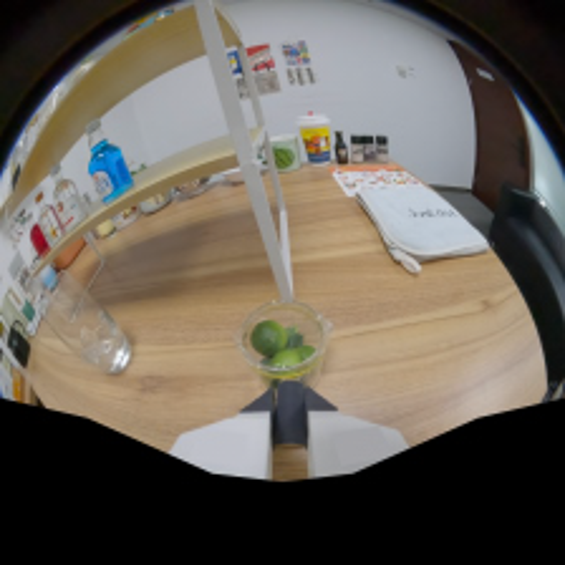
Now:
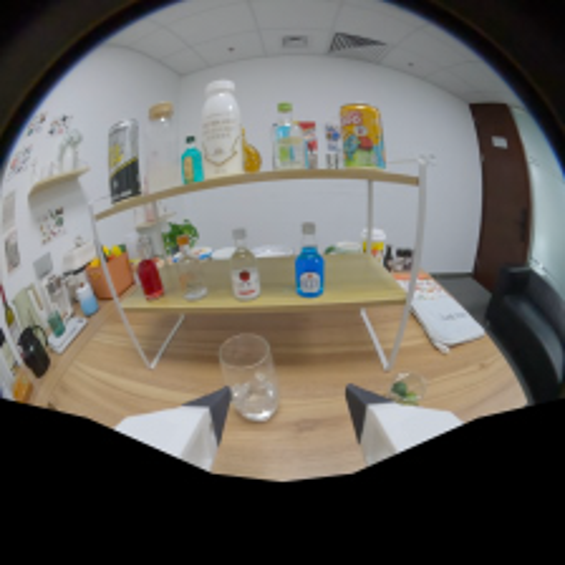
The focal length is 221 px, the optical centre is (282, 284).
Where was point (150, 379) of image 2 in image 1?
[68, 334]
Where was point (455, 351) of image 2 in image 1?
[433, 271]
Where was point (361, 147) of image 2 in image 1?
out of view
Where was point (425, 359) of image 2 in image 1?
[369, 280]
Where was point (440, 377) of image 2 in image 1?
[396, 318]
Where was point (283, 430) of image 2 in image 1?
[130, 386]
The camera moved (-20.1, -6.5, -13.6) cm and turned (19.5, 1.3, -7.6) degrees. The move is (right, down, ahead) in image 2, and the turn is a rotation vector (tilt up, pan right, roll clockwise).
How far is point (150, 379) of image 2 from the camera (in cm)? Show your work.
Match in image 1: (68, 334)
Lens distortion: too large to triangulate
Estimated depth ≈ 35.8 cm
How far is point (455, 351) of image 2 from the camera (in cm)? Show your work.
Match in image 1: (433, 271)
Lens distortion: too large to triangulate
Estimated depth ≈ 35.4 cm
